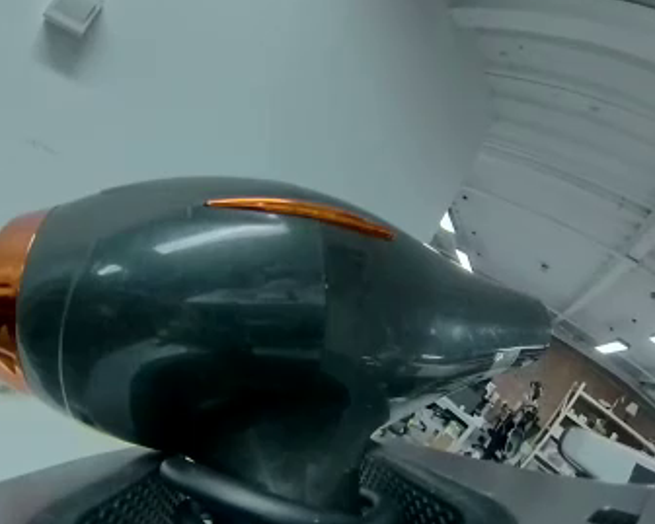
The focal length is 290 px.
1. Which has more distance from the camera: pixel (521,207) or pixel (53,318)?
pixel (521,207)
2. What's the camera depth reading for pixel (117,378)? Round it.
6 cm
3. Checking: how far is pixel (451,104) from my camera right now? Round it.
141 cm
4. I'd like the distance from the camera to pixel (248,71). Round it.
67 cm
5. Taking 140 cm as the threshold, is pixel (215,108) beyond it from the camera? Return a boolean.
false
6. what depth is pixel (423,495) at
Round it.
7 cm
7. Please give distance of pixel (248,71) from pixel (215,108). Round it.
13 cm
